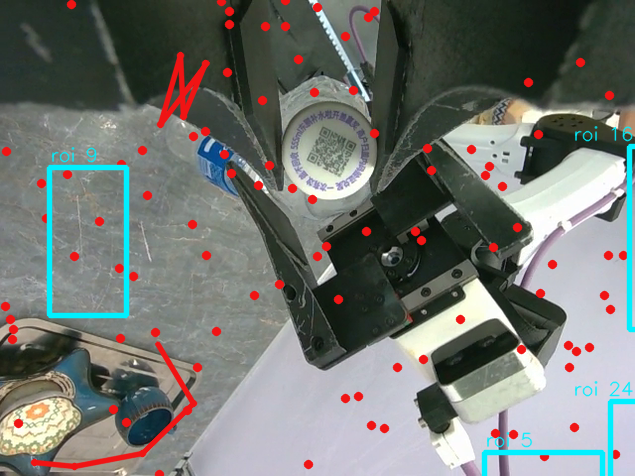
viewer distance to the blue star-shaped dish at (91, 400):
575 millimetres
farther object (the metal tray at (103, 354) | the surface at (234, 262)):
The surface at (234, 262)
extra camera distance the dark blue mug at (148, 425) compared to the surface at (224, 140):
552 millimetres
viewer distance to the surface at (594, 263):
667 millimetres
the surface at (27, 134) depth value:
434 millimetres
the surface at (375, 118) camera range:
81 millimetres
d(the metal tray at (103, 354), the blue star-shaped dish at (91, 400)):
68 millimetres
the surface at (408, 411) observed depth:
700 millimetres
